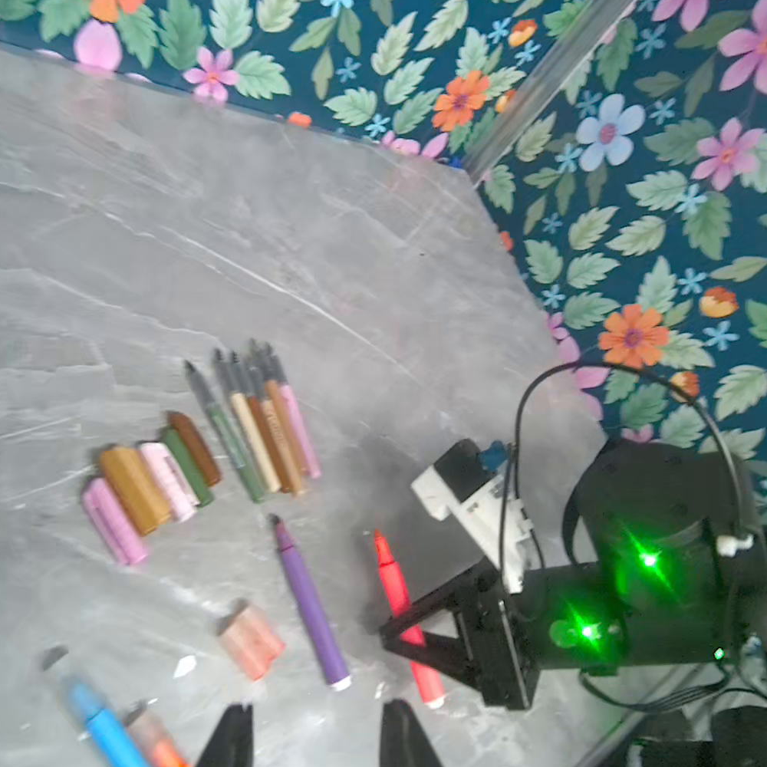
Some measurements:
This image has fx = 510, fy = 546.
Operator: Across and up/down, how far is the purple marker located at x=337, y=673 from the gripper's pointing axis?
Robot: 1.5 centimetres right, 21.0 centimetres down.
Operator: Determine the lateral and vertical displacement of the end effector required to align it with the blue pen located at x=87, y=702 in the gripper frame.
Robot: 12.5 centimetres left, 16.0 centimetres down.
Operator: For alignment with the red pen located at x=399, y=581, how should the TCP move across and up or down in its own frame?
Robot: 6.4 centimetres right, 18.0 centimetres down.
